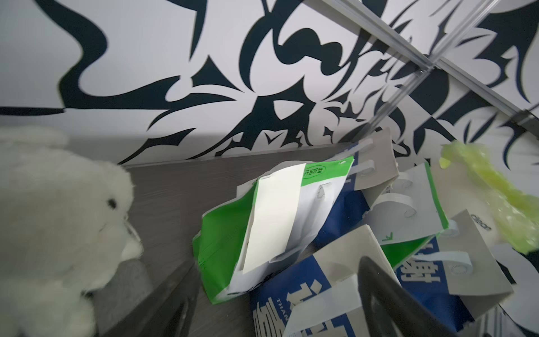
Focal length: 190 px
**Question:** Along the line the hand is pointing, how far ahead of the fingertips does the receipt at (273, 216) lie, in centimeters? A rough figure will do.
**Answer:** Roughly 11 cm

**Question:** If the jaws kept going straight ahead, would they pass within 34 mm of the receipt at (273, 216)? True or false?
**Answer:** False

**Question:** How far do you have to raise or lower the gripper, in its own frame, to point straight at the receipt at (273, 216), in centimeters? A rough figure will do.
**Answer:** 6 cm down

